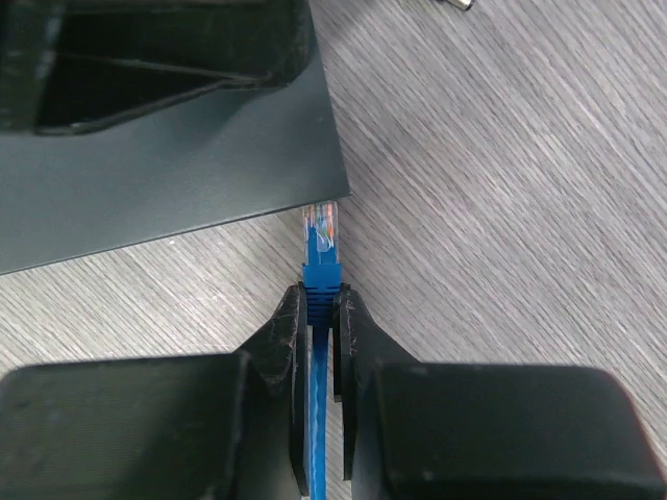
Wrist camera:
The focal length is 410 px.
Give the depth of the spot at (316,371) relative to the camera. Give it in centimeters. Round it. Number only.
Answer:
13
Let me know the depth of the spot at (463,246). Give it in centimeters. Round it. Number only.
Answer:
16
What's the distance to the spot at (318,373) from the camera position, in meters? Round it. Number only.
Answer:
0.14
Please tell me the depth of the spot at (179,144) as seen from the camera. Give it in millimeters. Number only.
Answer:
123
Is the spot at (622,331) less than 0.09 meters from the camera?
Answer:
no
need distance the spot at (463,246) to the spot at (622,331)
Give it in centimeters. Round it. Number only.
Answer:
8
